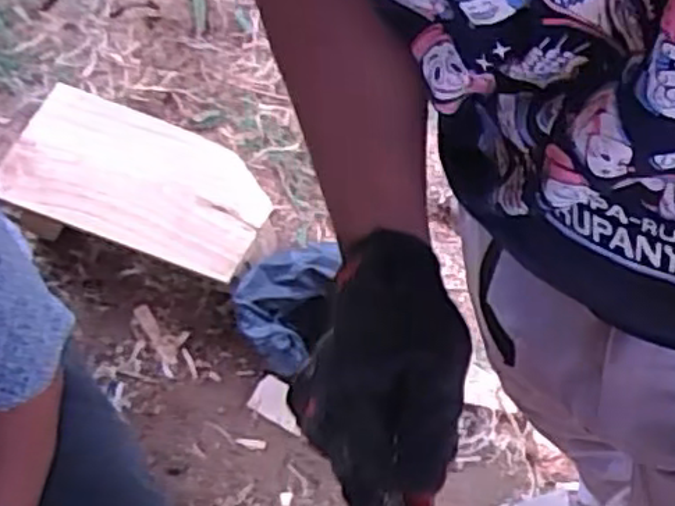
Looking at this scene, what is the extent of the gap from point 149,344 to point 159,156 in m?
0.275

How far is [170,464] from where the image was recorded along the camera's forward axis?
1205 millimetres

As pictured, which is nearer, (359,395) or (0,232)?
(359,395)

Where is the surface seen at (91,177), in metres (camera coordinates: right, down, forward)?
(-0.323, -0.104, 1.244)

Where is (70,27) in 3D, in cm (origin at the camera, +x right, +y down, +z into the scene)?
(-41.0, -36.3, 146.2)

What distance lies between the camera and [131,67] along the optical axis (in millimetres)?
1450

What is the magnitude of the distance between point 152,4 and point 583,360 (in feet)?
3.781

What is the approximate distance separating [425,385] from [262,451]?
886 millimetres

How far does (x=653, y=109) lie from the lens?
9.09 inches

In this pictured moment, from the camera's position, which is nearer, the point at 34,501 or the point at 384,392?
the point at 384,392

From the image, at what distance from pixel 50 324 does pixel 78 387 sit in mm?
93

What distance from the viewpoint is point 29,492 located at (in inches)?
36.74

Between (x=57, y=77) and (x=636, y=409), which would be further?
(x=57, y=77)

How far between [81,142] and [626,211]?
104.9cm

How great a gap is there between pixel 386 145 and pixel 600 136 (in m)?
0.224

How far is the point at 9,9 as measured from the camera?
1460mm

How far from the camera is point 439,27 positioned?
327 mm

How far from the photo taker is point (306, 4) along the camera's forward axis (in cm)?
49.2

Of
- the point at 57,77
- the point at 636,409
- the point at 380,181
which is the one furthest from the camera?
the point at 57,77

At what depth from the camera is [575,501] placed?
3.770 ft

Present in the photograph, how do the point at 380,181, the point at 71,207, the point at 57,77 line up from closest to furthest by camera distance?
the point at 380,181 → the point at 71,207 → the point at 57,77

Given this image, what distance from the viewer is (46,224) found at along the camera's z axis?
1.361 m

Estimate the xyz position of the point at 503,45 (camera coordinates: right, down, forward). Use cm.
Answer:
(6.1, -7.6, 29.4)
